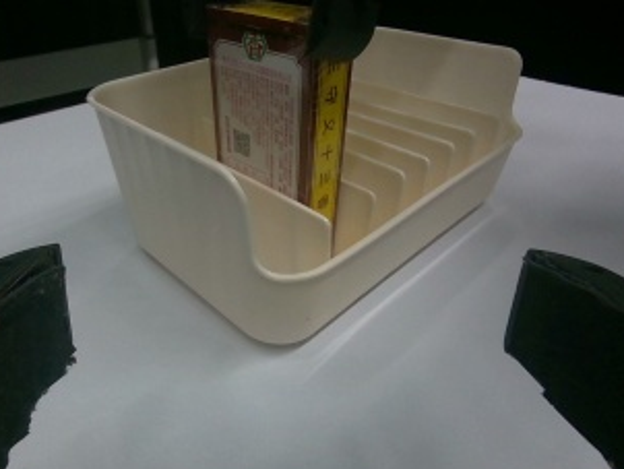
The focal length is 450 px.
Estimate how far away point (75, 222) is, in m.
0.297
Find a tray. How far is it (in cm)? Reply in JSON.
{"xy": [401, 133], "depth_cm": 25.2}
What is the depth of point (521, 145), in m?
0.381
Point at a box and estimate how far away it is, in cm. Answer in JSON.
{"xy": [279, 89], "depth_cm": 17.6}
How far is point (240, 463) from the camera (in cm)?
16.6
